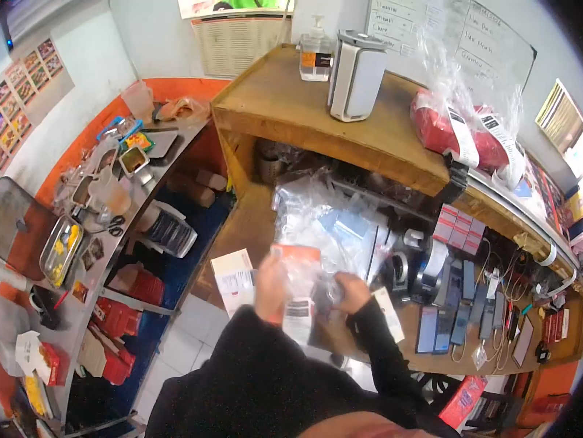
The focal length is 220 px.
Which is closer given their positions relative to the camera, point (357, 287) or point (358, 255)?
point (357, 287)

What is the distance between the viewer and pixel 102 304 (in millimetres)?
1060

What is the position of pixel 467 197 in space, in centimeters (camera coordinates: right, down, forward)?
(37.9, -4.7, 36.7)

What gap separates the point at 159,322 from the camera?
1149 mm

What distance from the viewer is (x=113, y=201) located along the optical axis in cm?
65.1

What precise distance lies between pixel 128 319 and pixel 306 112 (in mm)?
1584

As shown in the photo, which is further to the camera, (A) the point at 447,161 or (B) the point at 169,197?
(B) the point at 169,197

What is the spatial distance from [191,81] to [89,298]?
1.39 meters

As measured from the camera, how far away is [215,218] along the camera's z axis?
1.55 meters

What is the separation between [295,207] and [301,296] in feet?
1.16

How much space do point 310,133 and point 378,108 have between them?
209 millimetres

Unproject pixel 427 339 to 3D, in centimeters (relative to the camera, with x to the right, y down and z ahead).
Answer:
(47.2, 40.6, 57.2)

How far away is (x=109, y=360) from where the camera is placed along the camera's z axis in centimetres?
79.7

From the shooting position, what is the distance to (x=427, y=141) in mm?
388

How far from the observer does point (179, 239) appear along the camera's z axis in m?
1.22

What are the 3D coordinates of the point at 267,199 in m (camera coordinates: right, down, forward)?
(-0.088, -0.072, 0.807)

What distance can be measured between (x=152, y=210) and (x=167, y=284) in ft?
1.64

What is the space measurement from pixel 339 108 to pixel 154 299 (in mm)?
1419

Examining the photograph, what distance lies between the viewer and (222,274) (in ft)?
1.89

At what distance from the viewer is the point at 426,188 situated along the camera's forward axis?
0.41 metres

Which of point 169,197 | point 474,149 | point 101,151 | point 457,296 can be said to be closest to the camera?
point 474,149

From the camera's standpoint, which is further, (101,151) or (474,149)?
(101,151)

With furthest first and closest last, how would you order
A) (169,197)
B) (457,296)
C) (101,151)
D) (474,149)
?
(169,197)
(101,151)
(457,296)
(474,149)
